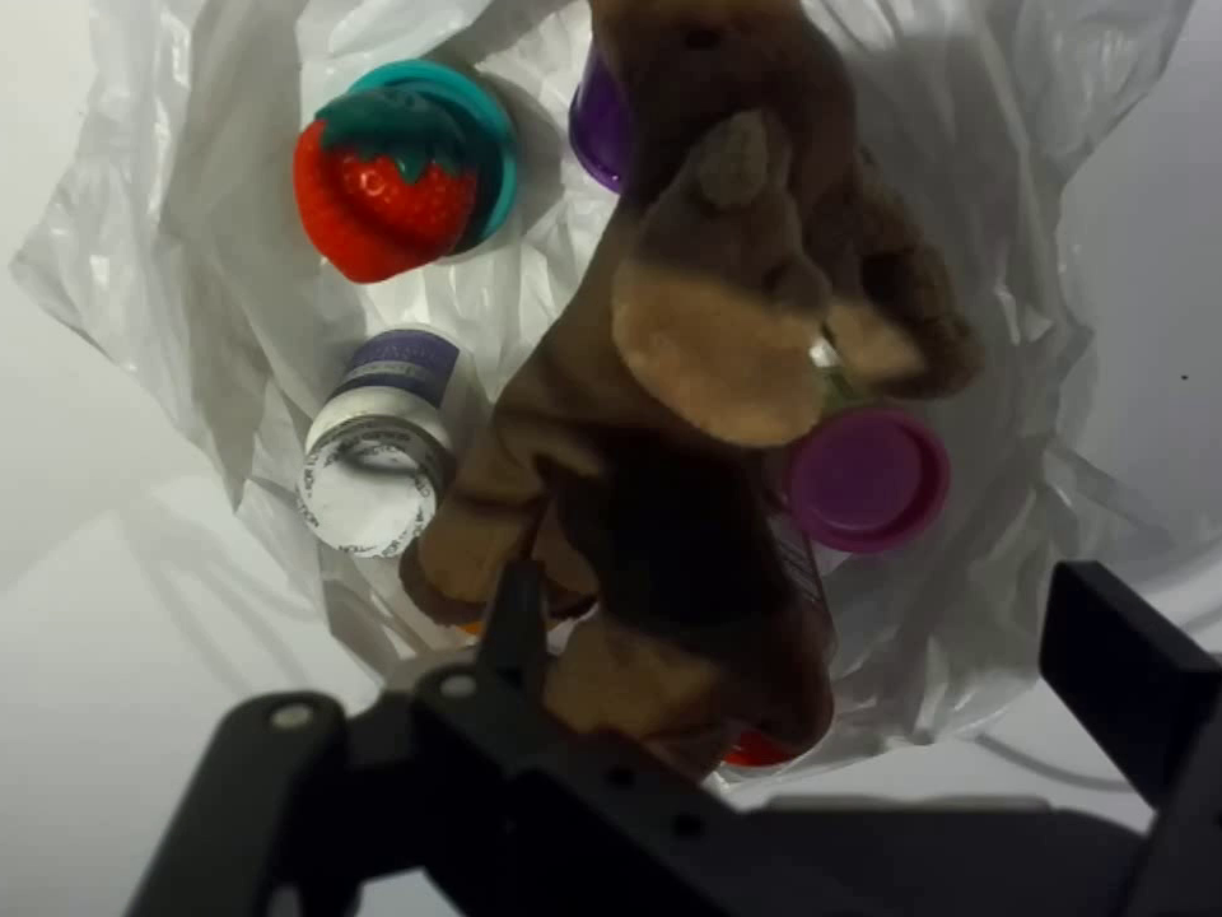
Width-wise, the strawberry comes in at 4.1 cm.
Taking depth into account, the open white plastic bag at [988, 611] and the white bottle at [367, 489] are 19.3 cm apart.
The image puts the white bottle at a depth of 26.1 cm.
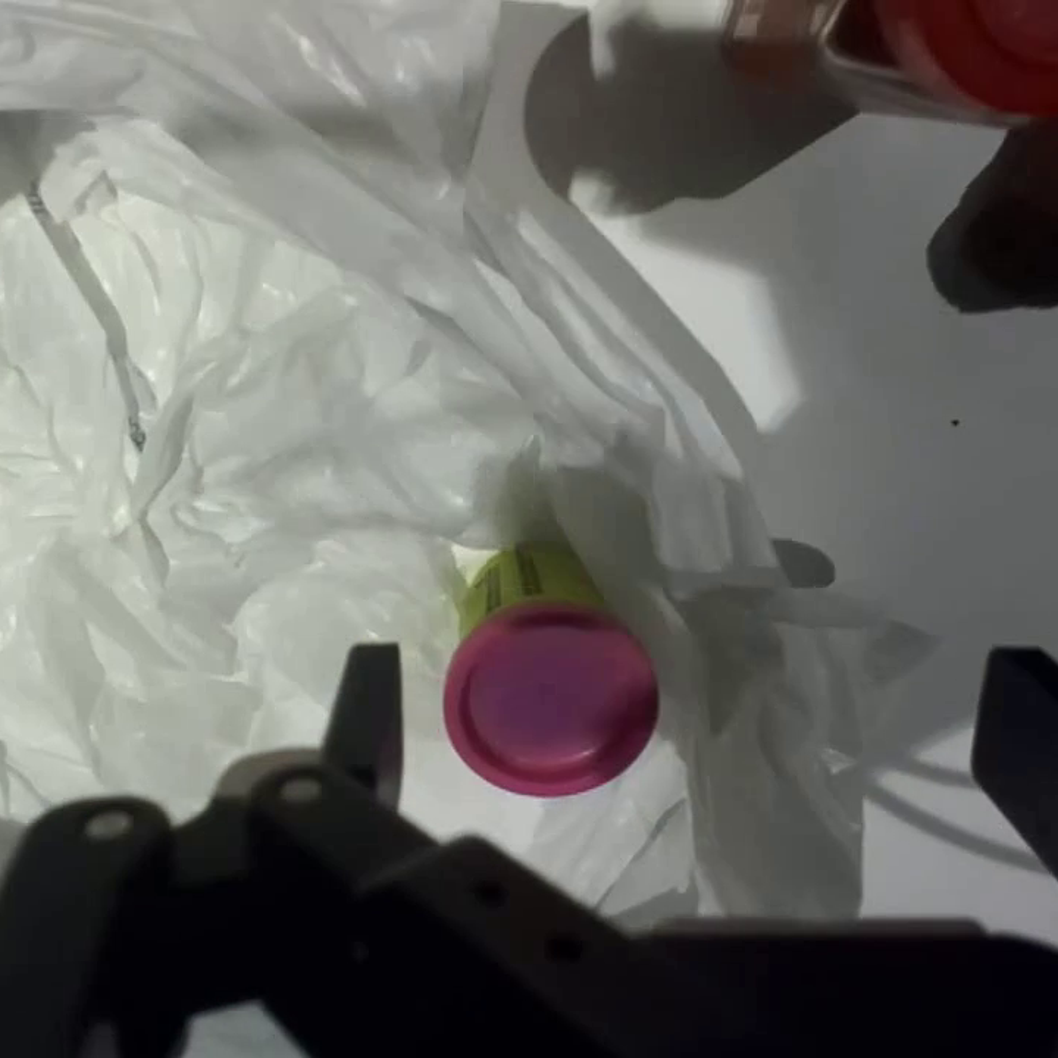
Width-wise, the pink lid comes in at 4.9 cm.
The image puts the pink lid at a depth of 25.5 cm.
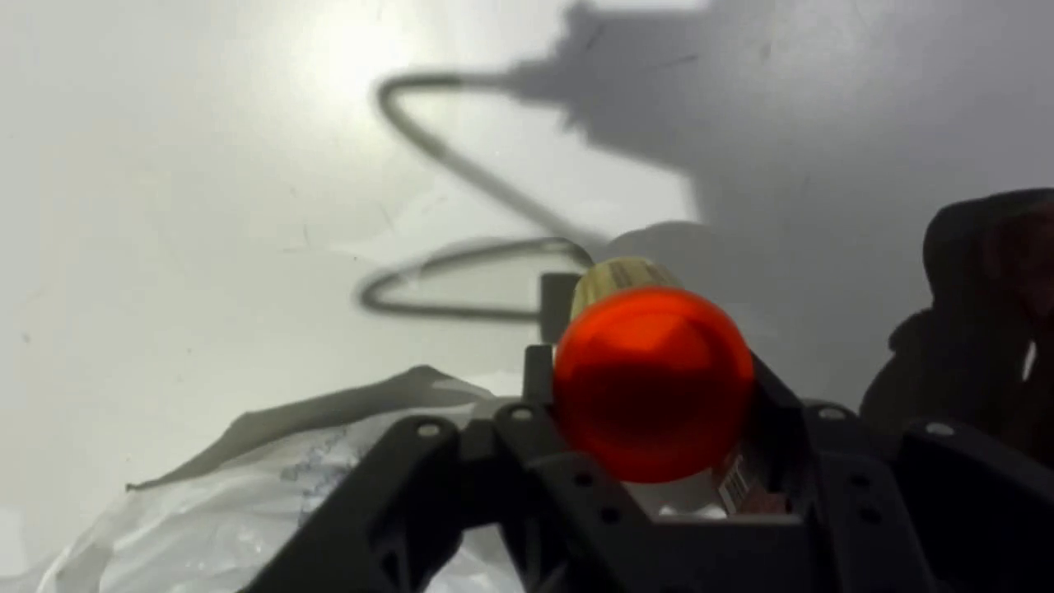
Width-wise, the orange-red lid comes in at 4.8 cm.
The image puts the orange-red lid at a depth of 14.6 cm.
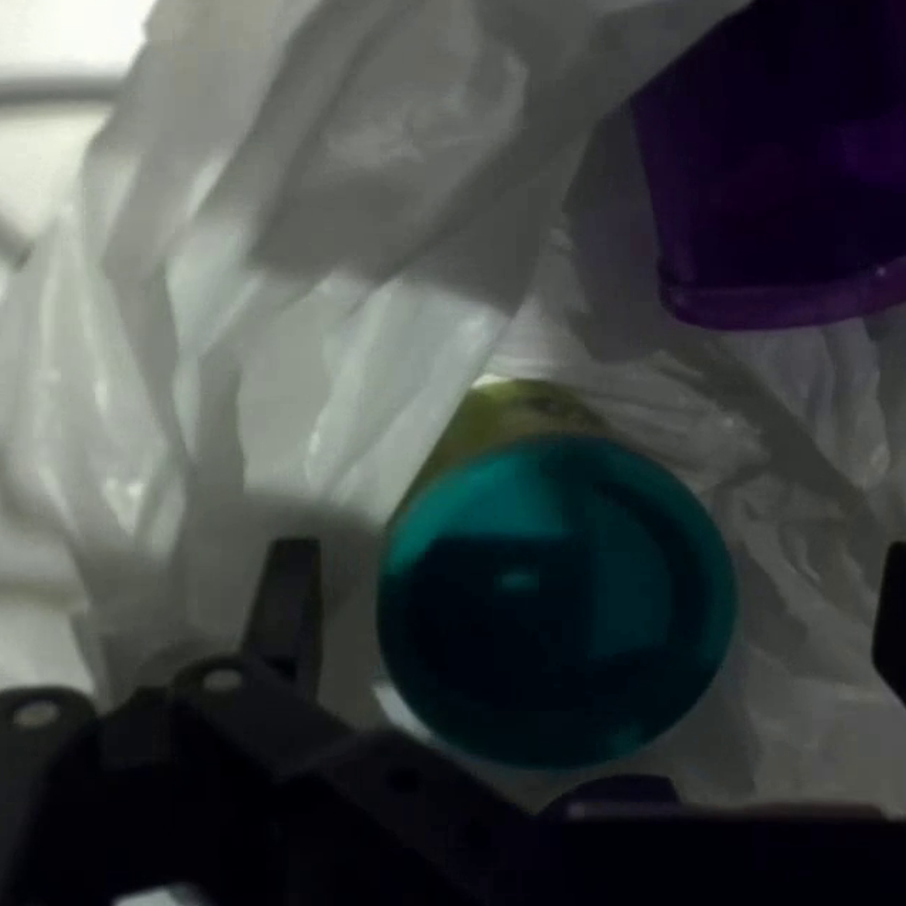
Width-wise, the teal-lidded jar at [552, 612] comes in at 4.9 cm.
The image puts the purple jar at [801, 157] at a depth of 14.3 cm.
